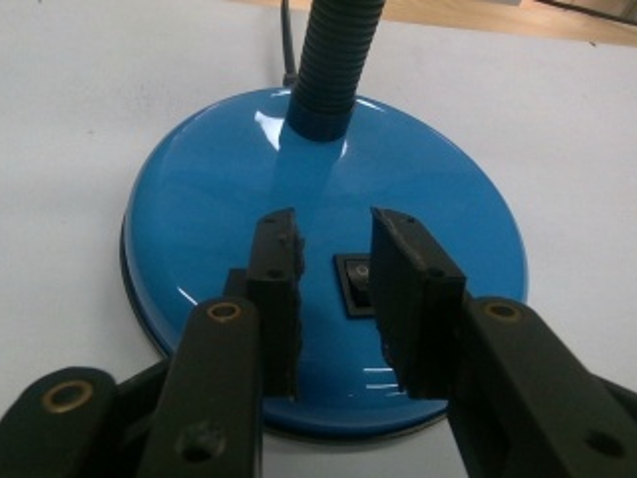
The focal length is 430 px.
depth of the small black rocker switch
Answer in centimeters. -> 12.0 centimetres.
How distant is the surface at <134, 212> from the surface at <237, 226> (centimeters)? -> 3.2 centimetres.
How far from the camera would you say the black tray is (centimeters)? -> Not in the image.
